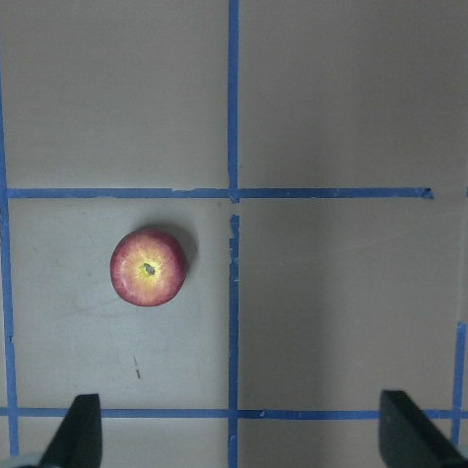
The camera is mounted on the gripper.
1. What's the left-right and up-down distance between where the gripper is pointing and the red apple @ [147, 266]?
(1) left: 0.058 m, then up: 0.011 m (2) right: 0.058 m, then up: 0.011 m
(1)
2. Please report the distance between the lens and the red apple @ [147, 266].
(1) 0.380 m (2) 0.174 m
(1)
